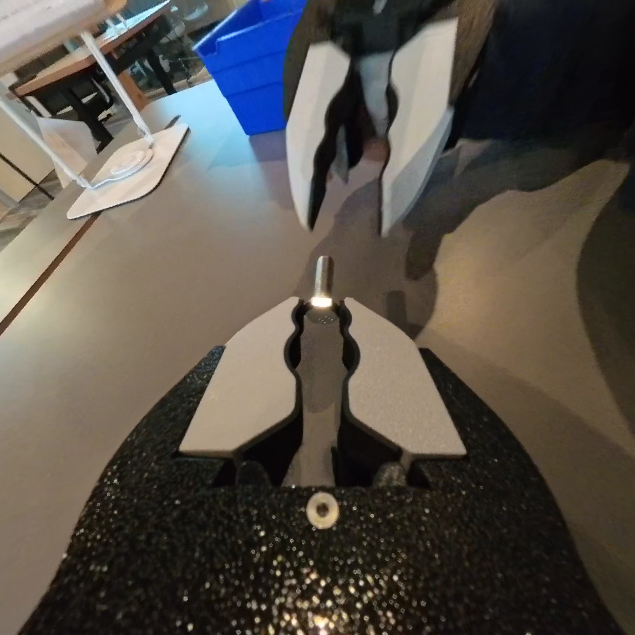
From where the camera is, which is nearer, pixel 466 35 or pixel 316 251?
pixel 466 35

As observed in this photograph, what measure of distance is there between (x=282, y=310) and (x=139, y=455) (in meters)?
0.068

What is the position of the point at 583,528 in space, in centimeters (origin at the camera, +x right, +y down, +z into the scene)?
(10.4, 8.2, 10.5)

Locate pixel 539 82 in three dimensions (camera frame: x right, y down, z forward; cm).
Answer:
(15.4, -16.3, 19.1)

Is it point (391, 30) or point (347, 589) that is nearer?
point (347, 589)

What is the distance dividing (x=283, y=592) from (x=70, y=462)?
22.7cm

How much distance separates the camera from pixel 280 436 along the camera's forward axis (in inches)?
2.71

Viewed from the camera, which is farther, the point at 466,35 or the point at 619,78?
the point at 619,78

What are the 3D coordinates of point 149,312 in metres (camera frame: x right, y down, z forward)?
(-0.154, -0.004, 0.250)

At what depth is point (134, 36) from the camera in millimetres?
2007

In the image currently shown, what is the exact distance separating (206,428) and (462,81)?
0.533ft

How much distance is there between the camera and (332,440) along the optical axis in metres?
0.148

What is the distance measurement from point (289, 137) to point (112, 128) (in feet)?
15.608

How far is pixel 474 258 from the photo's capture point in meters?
0.185

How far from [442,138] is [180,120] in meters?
0.612

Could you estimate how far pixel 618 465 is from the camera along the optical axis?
4.39 inches

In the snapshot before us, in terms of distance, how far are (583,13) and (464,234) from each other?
139 millimetres

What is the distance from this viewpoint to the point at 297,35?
0.488 ft

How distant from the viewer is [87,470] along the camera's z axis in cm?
18.0

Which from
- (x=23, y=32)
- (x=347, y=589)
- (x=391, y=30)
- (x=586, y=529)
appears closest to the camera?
(x=347, y=589)

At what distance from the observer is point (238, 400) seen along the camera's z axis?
0.075 metres

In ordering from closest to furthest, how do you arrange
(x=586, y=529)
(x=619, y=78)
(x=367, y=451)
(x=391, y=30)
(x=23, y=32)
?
(x=367, y=451) → (x=586, y=529) → (x=391, y=30) → (x=619, y=78) → (x=23, y=32)

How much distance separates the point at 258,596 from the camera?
1.57 inches
